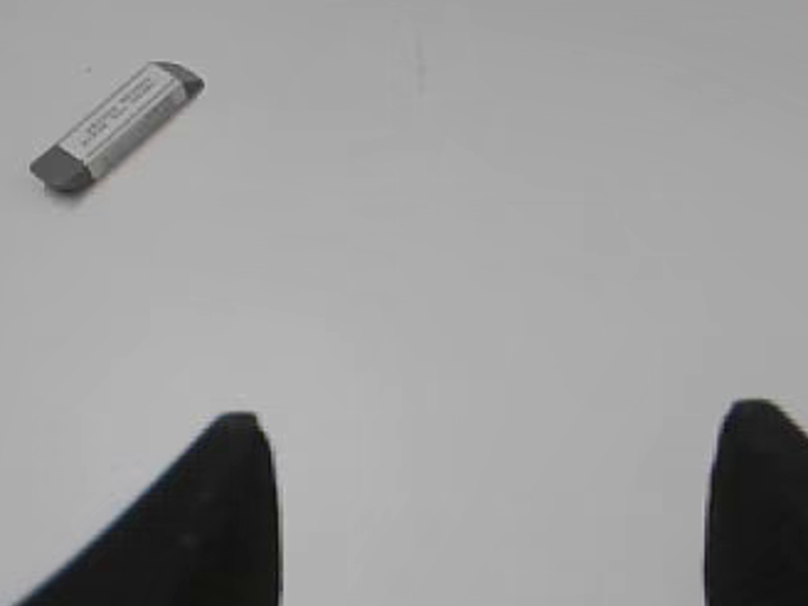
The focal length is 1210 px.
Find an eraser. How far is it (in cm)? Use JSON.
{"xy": [163, 87], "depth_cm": 41.4}
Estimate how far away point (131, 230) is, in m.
0.395
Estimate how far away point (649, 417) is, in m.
0.359
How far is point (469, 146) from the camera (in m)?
0.412
